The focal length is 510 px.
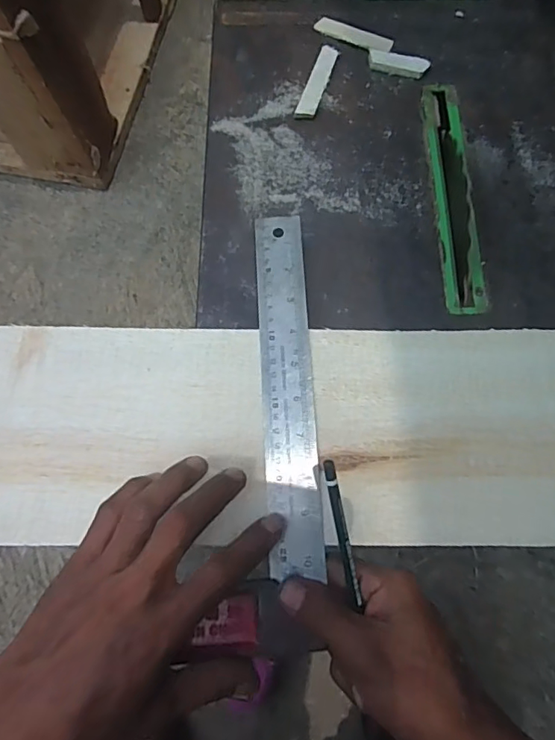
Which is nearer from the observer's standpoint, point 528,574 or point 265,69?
point 265,69

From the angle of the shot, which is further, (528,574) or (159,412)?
(528,574)

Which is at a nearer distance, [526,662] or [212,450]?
[212,450]

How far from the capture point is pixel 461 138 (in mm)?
434

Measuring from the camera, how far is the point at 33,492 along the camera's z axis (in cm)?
36.8

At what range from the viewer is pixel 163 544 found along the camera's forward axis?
0.969 feet

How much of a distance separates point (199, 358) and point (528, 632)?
464 mm

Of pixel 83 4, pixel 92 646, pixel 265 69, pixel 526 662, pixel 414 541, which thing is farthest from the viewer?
pixel 83 4

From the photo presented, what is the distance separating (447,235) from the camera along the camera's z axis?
415 millimetres

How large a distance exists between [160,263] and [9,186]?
0.25 meters

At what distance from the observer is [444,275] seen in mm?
407

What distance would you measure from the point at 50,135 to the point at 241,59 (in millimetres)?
276

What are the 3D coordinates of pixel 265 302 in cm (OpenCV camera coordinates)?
(-0.9, -5.3, 38.7)

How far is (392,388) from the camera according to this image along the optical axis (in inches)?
14.60

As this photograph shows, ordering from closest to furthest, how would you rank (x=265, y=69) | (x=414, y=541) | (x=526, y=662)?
1. (x=414, y=541)
2. (x=265, y=69)
3. (x=526, y=662)

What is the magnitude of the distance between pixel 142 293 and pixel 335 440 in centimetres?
40.5

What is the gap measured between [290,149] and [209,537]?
32.4cm

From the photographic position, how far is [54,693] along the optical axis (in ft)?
0.92

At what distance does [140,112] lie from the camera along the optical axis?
29.15 inches

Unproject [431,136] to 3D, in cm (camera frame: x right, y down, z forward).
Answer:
(14.2, -21.5, 43.7)

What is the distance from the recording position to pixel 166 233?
27.26 inches

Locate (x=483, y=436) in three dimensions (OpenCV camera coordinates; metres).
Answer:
(0.146, 0.046, 0.358)

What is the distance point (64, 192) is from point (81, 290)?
6.10 inches
